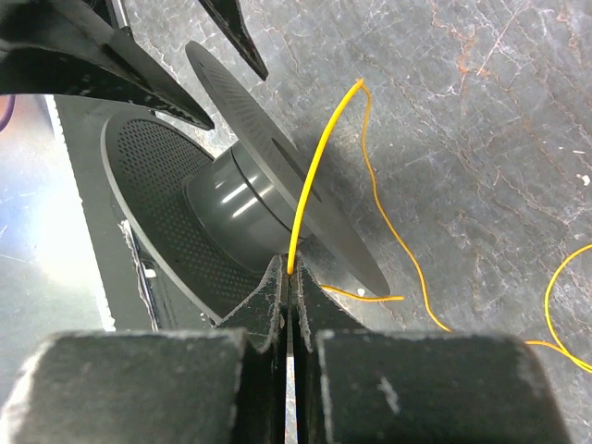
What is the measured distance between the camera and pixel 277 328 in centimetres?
8.0

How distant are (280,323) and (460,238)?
267 millimetres

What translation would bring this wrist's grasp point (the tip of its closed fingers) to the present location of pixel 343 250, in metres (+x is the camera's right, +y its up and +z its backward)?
(0.028, 0.004, -0.040)

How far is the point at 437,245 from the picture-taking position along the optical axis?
0.314 m

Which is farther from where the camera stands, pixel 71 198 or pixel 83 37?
pixel 71 198

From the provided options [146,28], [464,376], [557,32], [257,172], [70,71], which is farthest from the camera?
[146,28]

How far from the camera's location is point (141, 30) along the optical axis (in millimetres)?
396

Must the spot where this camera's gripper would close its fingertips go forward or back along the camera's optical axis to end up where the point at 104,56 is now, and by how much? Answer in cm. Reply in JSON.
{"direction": "back", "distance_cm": 2.5}

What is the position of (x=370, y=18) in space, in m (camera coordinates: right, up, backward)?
(0.071, 0.189, -0.334)

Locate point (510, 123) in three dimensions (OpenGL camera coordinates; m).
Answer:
(0.182, 0.084, -0.302)

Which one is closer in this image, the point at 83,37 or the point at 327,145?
the point at 83,37

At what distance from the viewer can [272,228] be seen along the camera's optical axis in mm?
216

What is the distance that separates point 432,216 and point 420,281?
0.190 ft

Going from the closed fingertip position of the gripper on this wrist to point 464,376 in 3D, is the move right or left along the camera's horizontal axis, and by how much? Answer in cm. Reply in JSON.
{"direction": "right", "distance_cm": 1.7}

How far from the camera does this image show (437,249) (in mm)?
314

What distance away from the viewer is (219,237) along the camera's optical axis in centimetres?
21.2

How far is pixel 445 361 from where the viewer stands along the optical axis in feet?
0.106

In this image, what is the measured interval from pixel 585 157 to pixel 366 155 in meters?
0.174

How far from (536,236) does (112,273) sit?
1.351 ft

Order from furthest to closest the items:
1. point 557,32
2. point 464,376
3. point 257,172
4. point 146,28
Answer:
point 146,28
point 557,32
point 257,172
point 464,376

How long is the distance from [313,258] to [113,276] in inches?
8.75

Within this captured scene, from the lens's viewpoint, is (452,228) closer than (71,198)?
Yes

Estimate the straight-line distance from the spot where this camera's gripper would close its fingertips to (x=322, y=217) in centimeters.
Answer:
5.6

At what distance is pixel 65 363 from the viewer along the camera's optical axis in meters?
0.032

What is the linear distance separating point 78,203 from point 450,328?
0.410 metres

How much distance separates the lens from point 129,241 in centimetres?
38.7

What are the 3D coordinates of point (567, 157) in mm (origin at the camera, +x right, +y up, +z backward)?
(222, 53, -291)
